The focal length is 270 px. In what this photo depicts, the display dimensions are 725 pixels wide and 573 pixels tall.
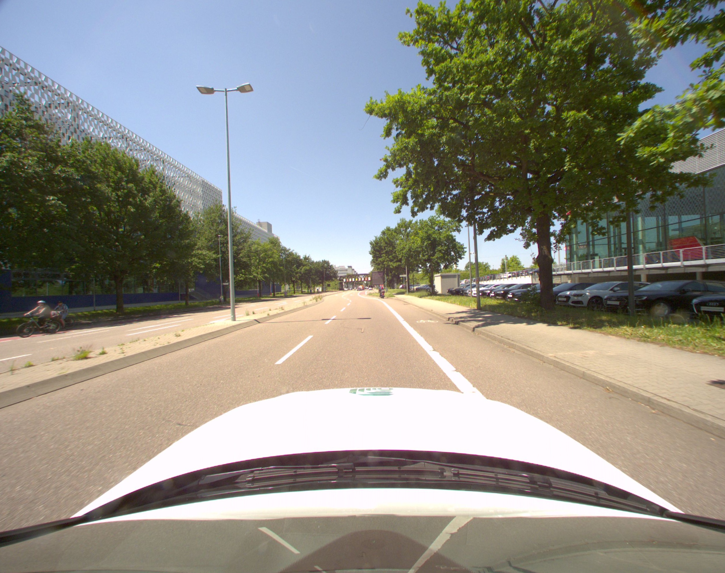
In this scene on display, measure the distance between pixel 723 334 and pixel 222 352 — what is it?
10.9m

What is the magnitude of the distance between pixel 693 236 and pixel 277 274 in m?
95.4

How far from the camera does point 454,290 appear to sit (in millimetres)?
32894

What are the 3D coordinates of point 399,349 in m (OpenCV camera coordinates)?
(0.77, 1.55, 6.57)

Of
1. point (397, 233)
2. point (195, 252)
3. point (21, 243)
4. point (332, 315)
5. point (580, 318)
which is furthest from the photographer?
point (397, 233)

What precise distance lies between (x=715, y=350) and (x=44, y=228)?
31053 mm

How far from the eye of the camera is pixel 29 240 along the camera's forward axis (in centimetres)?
1720

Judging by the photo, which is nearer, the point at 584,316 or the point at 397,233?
the point at 584,316

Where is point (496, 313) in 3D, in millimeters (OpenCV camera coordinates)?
(5677, 1244, 11933)

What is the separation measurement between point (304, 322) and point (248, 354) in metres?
5.86

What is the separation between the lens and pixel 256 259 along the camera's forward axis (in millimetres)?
60511

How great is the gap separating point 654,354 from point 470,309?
953 cm

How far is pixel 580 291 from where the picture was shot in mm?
12608

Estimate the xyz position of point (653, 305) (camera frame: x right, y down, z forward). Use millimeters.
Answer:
(10237, 736, 9717)

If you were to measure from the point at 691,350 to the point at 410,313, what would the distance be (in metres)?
10.8

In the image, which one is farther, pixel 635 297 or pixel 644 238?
pixel 644 238

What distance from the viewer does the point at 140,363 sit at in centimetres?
580

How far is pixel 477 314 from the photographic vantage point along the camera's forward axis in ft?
39.7

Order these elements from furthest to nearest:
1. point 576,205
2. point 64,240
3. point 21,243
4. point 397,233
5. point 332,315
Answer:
point 397,233 > point 64,240 > point 21,243 > point 332,315 > point 576,205

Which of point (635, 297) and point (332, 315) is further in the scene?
point (332, 315)

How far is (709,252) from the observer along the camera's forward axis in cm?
2196

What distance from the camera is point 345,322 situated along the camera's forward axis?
11.9 m

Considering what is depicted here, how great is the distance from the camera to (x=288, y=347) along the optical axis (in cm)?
700
